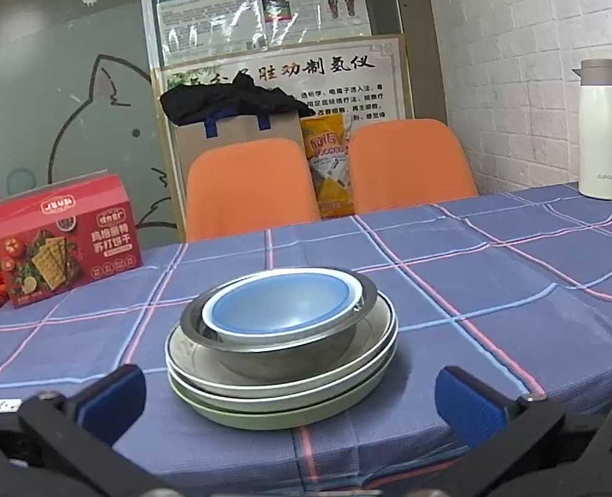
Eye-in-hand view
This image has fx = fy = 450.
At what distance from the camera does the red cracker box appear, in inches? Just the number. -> 23.8
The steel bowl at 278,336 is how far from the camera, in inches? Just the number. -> 10.5
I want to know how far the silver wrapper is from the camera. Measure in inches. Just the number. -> Not in this picture.
